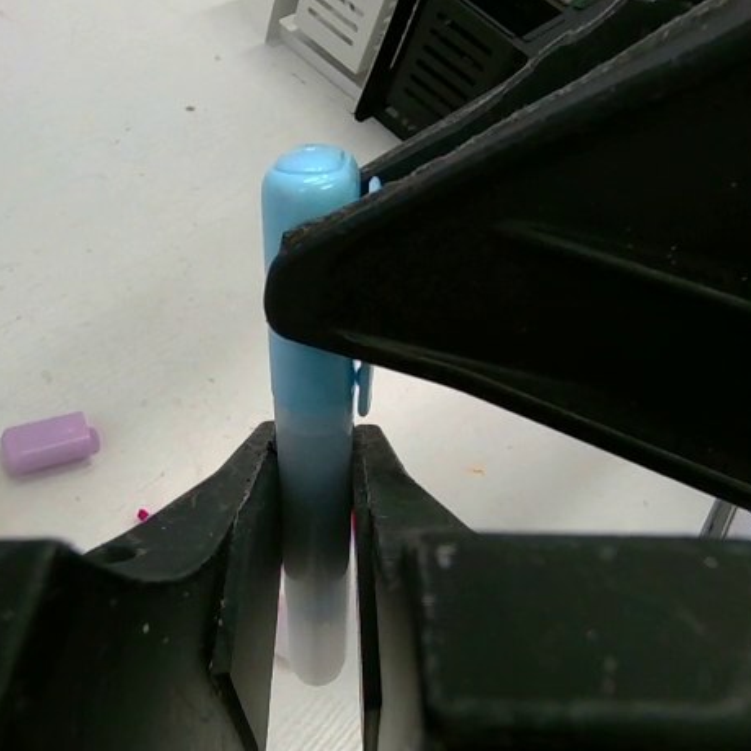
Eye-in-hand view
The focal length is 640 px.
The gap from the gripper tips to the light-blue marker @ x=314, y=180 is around 69 millimetres.
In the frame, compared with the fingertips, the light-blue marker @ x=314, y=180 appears higher.
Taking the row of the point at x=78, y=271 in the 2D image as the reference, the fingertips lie below it.
